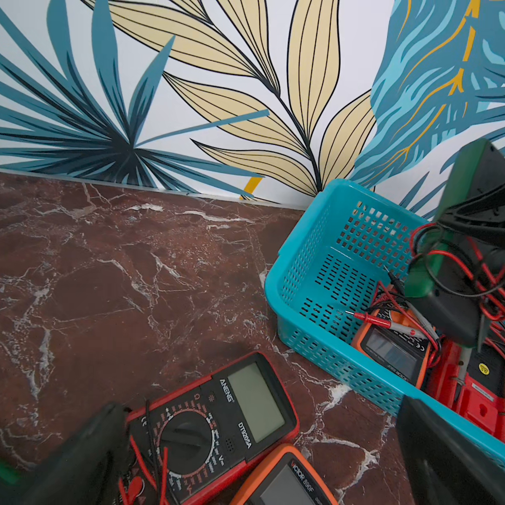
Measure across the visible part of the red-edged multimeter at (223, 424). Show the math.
True size ~ 12.9 cm
Edge pixels: (157, 463), (285, 390)
Size in pixels = sqrt((285 - 157)**2 + (463 - 390)**2) = 147 px
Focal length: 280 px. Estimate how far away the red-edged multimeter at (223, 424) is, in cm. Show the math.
Depth = focal length * true size / size in pixels = 280 * 12.9 / 147 = 24.6 cm
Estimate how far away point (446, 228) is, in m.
0.235
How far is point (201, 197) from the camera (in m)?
0.496
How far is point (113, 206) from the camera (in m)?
0.437
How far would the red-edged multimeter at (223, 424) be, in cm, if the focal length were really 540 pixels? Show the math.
Depth = focal length * true size / size in pixels = 540 * 12.9 / 147 = 47.4 cm
